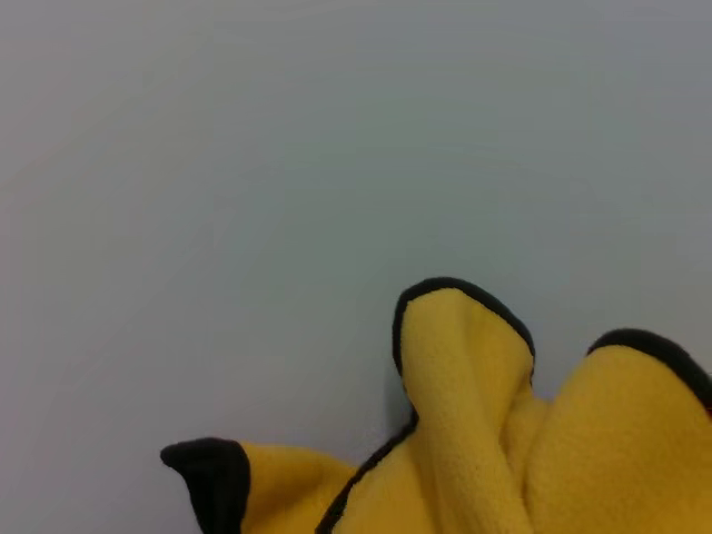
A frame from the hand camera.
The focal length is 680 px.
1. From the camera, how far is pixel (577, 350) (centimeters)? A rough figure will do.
25 cm, roughly.
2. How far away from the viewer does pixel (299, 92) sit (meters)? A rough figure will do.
The camera is 0.26 m from pixel (299, 92).
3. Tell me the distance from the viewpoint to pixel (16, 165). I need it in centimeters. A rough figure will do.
26 cm, roughly.
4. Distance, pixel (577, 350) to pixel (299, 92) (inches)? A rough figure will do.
6 in or so.
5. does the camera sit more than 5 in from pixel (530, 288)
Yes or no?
yes
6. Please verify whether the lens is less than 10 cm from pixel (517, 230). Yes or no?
no
